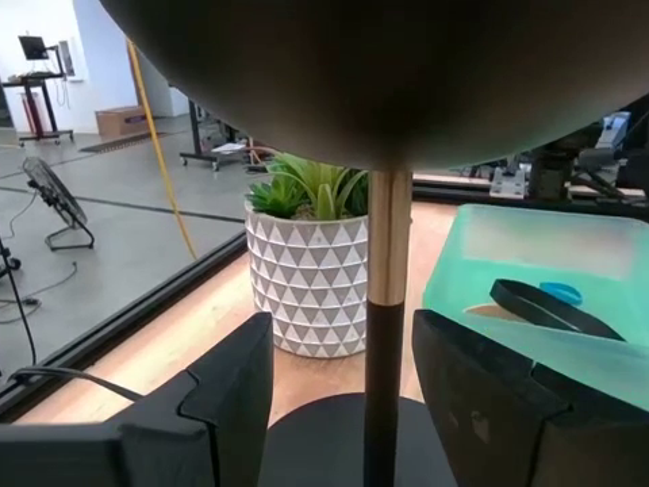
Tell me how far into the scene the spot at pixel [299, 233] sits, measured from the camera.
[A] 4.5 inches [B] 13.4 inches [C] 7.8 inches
B
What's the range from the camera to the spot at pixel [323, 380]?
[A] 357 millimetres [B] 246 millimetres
A
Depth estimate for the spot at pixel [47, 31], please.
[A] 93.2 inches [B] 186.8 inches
B
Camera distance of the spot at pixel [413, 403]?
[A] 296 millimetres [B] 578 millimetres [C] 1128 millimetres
A
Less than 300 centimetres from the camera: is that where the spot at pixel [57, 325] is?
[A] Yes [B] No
A
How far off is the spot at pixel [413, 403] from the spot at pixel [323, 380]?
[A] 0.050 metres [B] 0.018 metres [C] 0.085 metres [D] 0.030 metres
C
